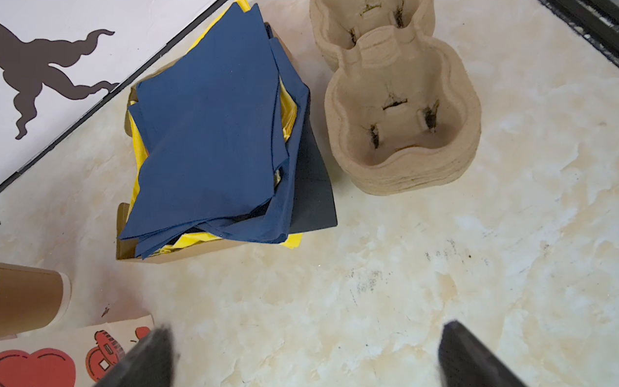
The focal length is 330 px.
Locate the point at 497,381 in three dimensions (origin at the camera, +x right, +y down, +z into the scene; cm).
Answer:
(3.9, 3.6, 7.4)

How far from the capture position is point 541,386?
248 millimetres

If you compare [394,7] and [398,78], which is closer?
[398,78]

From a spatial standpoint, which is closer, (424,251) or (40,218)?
(424,251)

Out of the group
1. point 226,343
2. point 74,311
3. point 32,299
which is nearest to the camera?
point 226,343

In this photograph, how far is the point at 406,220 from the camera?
30.3 cm

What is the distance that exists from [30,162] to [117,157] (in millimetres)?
256

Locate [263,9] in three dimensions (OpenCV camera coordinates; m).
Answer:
(-0.064, -0.235, 0.424)

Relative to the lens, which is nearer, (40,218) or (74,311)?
(74,311)

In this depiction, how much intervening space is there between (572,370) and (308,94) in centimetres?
27.5

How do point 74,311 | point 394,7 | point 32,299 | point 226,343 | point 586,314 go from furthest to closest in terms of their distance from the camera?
point 74,311
point 32,299
point 226,343
point 394,7
point 586,314

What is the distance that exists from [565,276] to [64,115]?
706 millimetres

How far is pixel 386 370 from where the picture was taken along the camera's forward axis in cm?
28.7

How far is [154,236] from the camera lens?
330 mm

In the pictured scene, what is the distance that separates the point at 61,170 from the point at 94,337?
0.34m

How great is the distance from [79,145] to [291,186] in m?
0.45

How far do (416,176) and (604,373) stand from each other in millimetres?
173

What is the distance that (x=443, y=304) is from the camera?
28.0 centimetres

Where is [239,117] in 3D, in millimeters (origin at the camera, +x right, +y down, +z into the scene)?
(-72, -74, 328)

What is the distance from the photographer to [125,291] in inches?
16.28

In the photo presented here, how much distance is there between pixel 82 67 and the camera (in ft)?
1.64

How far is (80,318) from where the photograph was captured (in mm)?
433

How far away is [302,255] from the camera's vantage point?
1.097 ft
